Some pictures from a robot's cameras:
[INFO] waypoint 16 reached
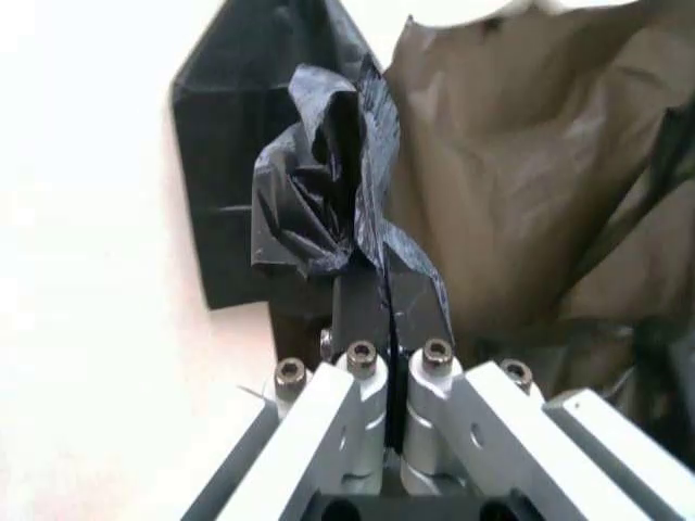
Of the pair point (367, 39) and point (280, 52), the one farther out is point (367, 39).
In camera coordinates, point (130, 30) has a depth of 393 millimetres.
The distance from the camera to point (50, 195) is 413 millimetres.
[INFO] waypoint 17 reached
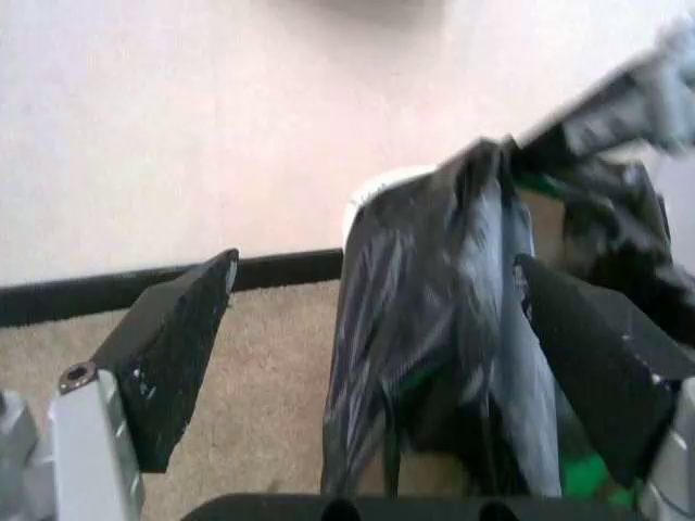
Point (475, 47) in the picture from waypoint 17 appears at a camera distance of 611 millimetres.
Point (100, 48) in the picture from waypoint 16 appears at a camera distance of 386 millimetres.
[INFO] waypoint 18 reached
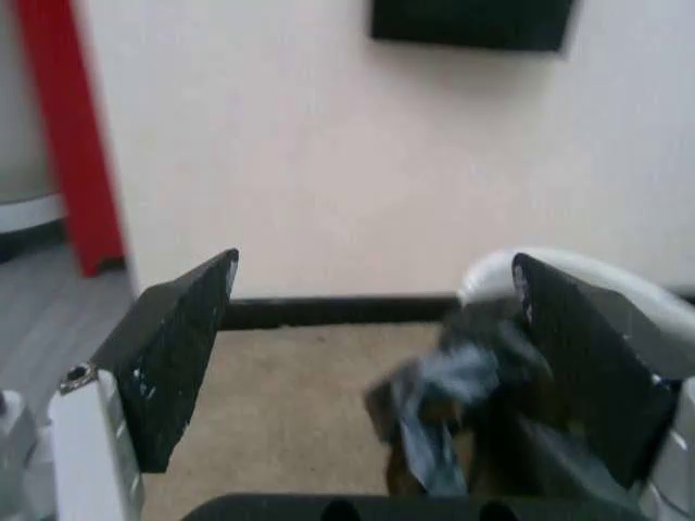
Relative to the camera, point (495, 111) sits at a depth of 641 millimetres.
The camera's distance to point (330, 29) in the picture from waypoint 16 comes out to 452 millimetres.
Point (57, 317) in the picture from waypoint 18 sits 665 millimetres from the camera.
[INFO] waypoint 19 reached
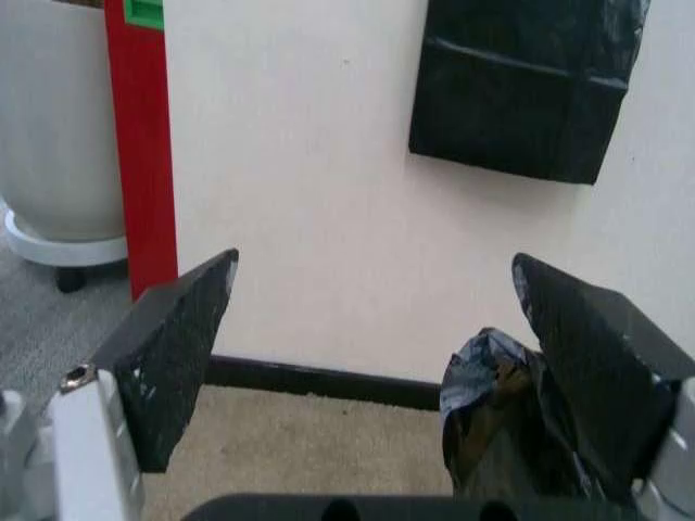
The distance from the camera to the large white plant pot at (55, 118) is 726 millimetres.
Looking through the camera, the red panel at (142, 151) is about 707 millimetres away.
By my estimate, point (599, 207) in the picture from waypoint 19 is 616 millimetres from the camera.
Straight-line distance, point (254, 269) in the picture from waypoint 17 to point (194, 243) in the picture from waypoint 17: 108 millimetres.
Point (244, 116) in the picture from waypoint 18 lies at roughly 534 millimetres from the camera.
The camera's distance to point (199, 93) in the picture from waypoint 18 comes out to 506 millimetres.
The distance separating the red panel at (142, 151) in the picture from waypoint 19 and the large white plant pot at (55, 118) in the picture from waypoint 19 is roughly 203 millimetres.
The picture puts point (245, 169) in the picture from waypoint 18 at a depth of 565 millimetres.
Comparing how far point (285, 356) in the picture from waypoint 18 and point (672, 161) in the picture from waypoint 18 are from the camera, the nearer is point (285, 356) in the picture from waypoint 18.
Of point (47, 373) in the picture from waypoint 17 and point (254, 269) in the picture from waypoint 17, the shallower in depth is point (47, 373) in the picture from waypoint 17.
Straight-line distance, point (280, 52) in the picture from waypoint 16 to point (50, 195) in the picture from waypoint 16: 304 millimetres.
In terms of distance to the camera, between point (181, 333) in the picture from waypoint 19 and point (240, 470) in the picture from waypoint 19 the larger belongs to point (240, 470) in the picture from waypoint 19.
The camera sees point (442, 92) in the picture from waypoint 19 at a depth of 529 millimetres.
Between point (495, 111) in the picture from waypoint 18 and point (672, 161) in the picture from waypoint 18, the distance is 504 millimetres.
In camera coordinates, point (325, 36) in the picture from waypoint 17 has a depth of 530 millimetres.
